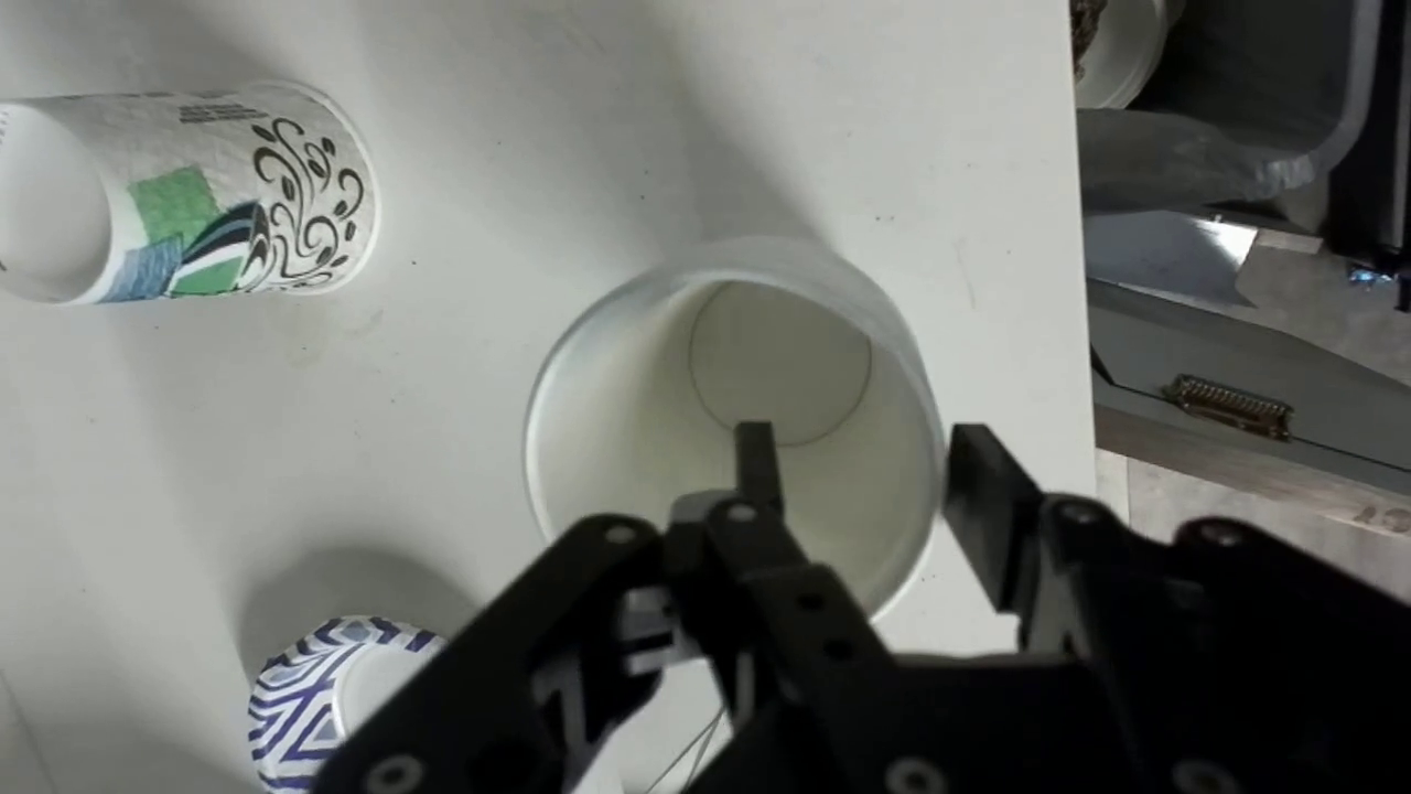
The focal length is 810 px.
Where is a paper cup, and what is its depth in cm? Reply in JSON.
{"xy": [183, 194], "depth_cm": 25.6}
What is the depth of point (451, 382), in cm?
35.9
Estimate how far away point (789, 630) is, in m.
0.091
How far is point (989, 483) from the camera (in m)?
0.145
